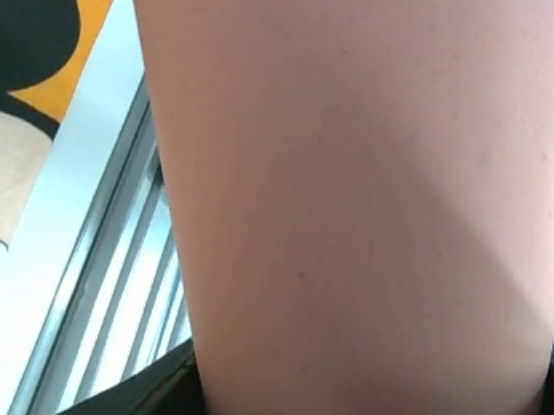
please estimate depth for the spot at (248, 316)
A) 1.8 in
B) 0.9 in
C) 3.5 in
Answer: C
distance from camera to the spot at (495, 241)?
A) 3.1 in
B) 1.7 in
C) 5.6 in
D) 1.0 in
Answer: A
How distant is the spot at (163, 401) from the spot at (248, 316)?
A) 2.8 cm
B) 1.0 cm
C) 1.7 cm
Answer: A
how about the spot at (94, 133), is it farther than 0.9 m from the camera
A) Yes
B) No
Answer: B
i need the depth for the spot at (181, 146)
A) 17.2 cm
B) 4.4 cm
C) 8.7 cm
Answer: C
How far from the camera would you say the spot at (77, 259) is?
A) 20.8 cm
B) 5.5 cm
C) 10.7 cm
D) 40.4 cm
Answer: D
